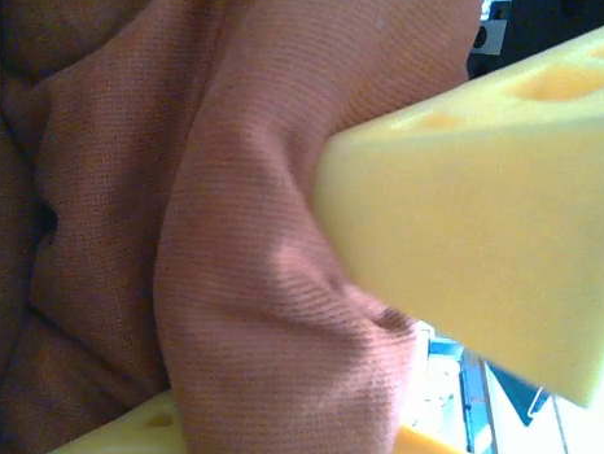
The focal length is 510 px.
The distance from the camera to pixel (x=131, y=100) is 8.2 centimetres.
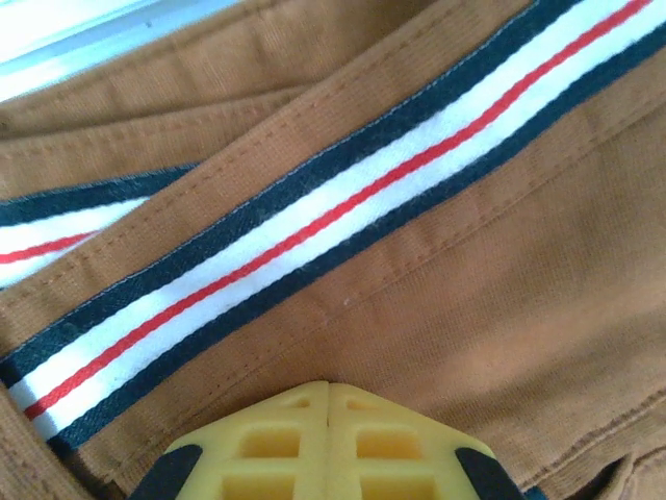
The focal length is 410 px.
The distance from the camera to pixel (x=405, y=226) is 8.6 centimetres.
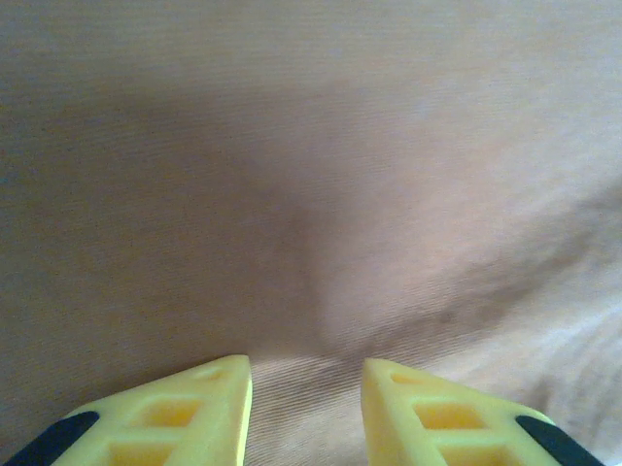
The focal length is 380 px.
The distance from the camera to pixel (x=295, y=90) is 8.3 centimetres.
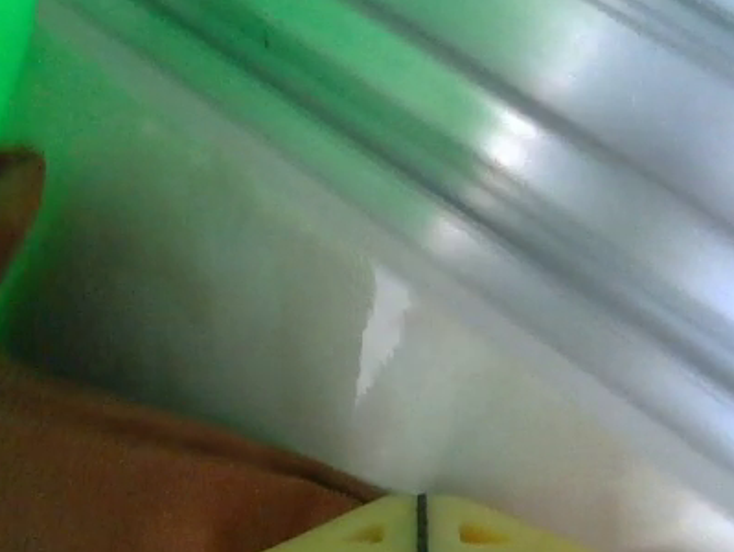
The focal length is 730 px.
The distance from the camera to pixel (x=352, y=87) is 9.6 centimetres.
